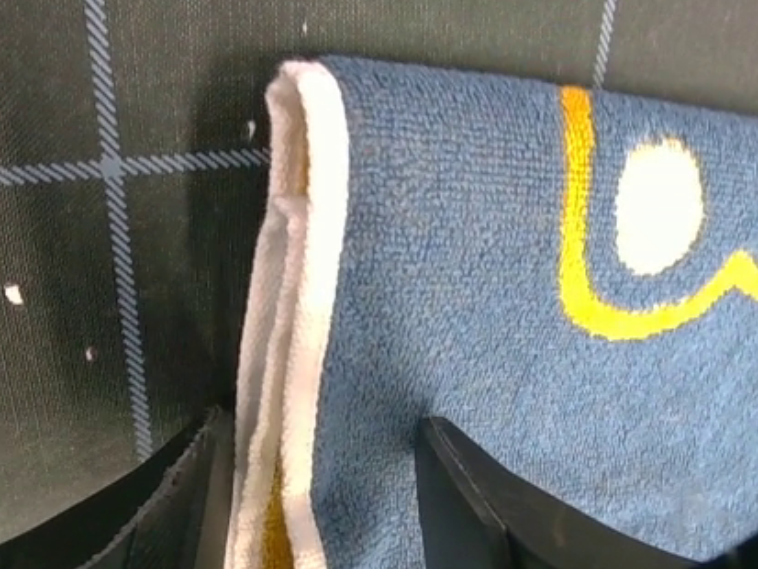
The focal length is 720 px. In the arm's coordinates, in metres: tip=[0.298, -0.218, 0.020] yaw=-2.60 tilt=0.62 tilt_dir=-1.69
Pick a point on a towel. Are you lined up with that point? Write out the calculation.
Towel: pixel (659, 301)
Going straight down, the gripper lands at: (321, 431)
Offset right in the picture ≈ 0.077 m
Offset up in the picture ≈ 0.021 m
Picture right, in the arm's axes = (cos(yaw), sin(yaw)) = (cos(-2.60), sin(-2.60)) = (-0.857, -0.516)
Picture up, in the arm's axes = (-sin(yaw), cos(yaw)) = (0.516, -0.857)
Move = offset right · picture right + offset up · picture up = 0.077 · (-0.857, -0.516) + 0.021 · (0.516, -0.857) = (-0.055, -0.058) m
Goal = tip + move = (0.298, -0.218) + (-0.055, -0.058) = (0.243, -0.276) m
Distance to move = √((-0.055)² + (-0.058)²) = 0.080 m
Lined up (within 0.02 m)? 0.080 ≥ 0.02, so no
